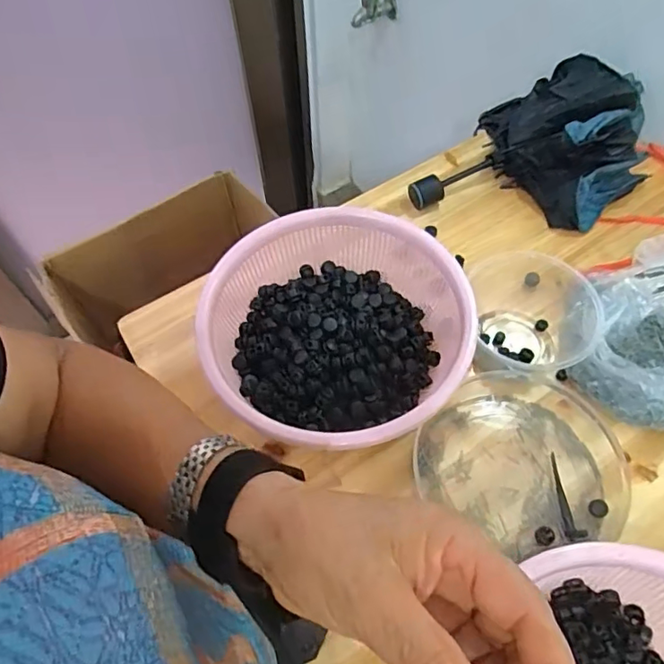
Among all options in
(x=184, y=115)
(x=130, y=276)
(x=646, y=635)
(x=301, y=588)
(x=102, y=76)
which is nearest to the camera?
(x=301, y=588)

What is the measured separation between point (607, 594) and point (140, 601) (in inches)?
16.92

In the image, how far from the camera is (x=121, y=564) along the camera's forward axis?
0.715 ft

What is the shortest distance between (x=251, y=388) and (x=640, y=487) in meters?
0.413

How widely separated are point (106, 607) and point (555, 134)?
757mm

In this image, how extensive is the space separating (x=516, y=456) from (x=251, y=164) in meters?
0.952

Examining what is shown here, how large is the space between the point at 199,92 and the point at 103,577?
1.012m

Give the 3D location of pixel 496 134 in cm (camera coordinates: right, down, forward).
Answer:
(23.7, -28.4, 79.8)

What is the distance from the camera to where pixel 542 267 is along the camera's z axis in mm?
708

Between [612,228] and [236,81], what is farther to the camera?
[236,81]

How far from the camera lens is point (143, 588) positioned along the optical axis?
220mm

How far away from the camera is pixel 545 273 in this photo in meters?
0.704

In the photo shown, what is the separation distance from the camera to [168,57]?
937 millimetres

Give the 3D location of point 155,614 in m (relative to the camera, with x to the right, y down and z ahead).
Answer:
(-0.069, 0.110, 0.220)

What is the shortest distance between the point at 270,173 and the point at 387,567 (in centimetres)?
204.3

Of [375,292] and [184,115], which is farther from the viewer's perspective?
[184,115]

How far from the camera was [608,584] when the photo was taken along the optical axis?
1.584ft

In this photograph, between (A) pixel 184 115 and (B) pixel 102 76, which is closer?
(B) pixel 102 76

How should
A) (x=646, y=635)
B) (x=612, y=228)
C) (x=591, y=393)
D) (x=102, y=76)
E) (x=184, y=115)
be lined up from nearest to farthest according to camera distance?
(x=646, y=635), (x=591, y=393), (x=612, y=228), (x=102, y=76), (x=184, y=115)

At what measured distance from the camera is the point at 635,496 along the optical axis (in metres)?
0.562

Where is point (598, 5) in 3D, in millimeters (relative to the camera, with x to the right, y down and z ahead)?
(539, -661, 1118)

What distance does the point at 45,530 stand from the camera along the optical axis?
0.203 meters

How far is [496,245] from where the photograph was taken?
2.433ft
